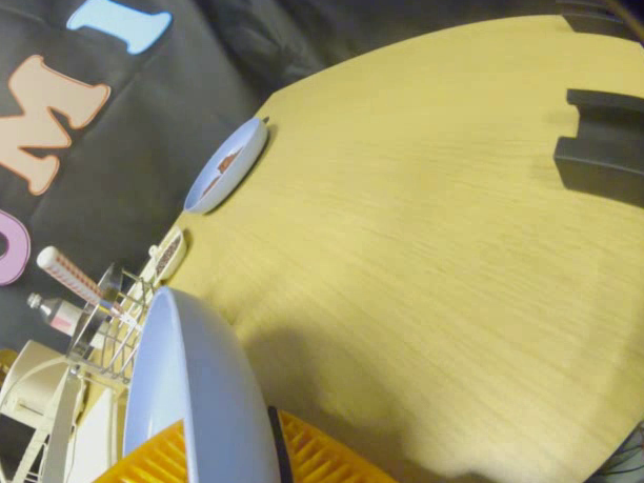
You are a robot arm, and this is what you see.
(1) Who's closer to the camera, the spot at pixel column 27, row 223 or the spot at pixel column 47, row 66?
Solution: the spot at pixel column 47, row 66
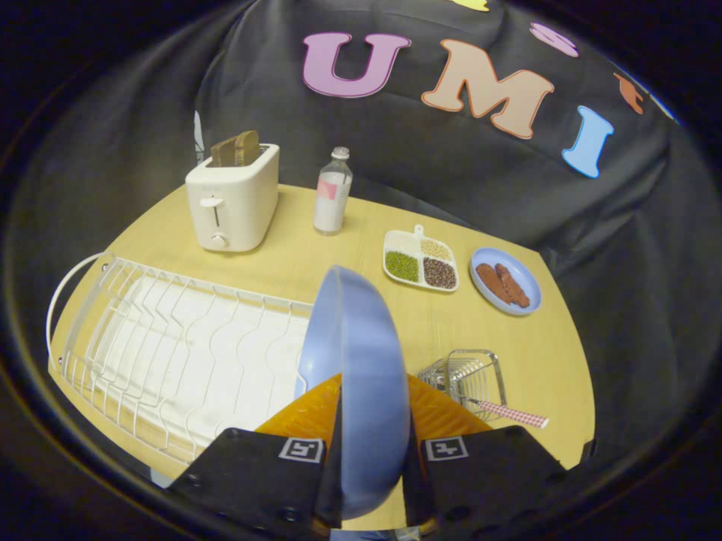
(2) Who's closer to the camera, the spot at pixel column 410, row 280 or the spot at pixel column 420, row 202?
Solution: the spot at pixel column 410, row 280
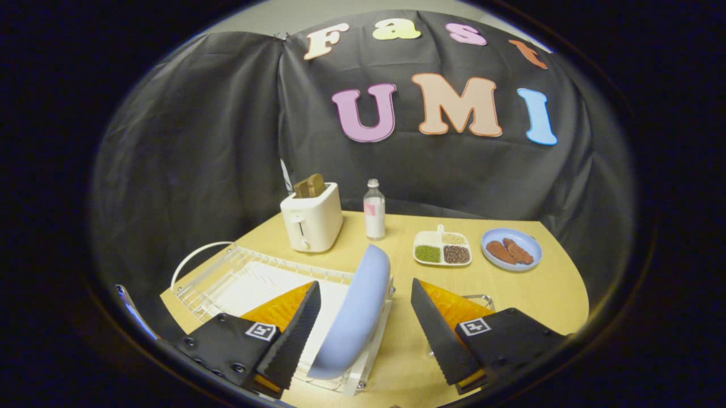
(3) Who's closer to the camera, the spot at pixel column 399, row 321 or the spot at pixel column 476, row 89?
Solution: the spot at pixel column 399, row 321
